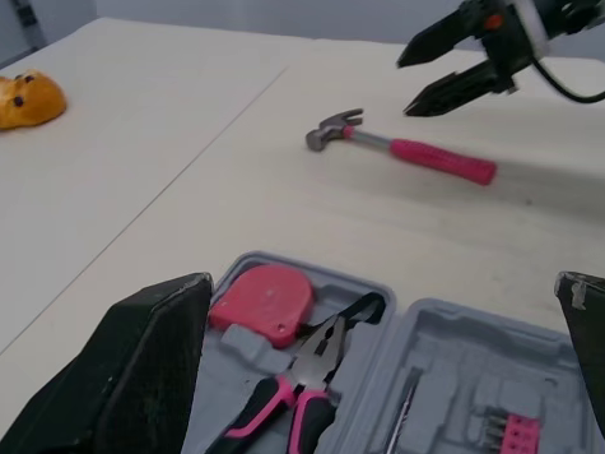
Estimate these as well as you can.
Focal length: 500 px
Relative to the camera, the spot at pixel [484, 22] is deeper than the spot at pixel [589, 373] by 26.5 centimeters.
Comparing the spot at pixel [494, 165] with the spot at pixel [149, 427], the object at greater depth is the spot at pixel [494, 165].
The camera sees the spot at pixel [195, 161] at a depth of 50.0 centimeters.
